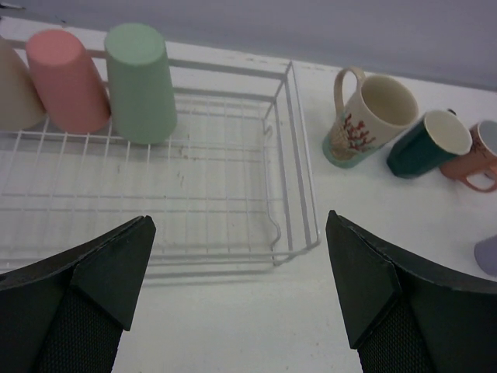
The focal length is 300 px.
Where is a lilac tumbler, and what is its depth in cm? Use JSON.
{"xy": [485, 249], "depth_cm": 49.2}
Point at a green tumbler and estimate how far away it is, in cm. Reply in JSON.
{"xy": [140, 85], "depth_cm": 32.2}
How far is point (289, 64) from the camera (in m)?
0.414
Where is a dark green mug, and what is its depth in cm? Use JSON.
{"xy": [439, 137], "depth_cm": 46.3}
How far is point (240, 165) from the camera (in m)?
0.477
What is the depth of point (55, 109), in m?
0.352
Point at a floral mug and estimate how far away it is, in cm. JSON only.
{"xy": [359, 132], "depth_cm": 43.4}
